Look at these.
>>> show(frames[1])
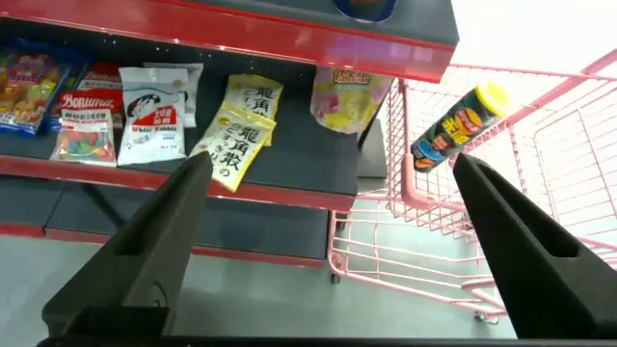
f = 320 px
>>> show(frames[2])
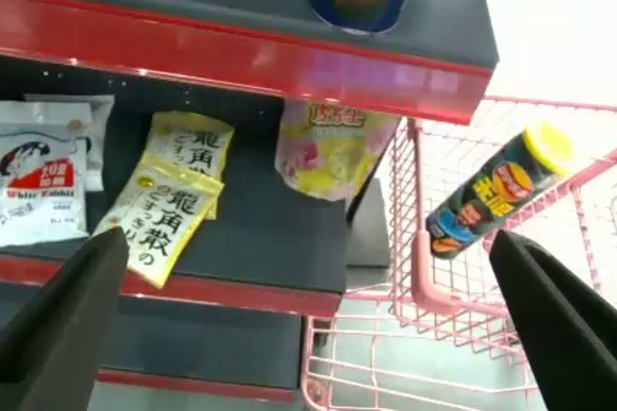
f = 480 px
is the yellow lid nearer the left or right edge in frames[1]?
right

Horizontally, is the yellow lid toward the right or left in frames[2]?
right

